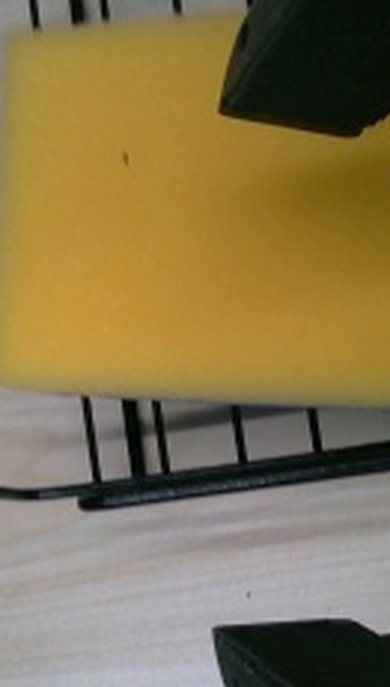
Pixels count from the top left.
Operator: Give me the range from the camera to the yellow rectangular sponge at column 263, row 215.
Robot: 123 mm.
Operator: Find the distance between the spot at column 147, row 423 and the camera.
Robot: 187 mm.
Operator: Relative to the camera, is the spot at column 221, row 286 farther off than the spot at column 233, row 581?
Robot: No.
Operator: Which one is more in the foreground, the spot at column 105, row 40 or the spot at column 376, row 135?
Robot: The spot at column 376, row 135.
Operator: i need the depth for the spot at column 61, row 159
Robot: 134 mm.
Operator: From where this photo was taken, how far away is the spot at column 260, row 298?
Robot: 121 mm.
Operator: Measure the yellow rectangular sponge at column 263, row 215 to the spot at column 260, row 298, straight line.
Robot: 15 mm.
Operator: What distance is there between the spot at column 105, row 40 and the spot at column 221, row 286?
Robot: 55 mm.
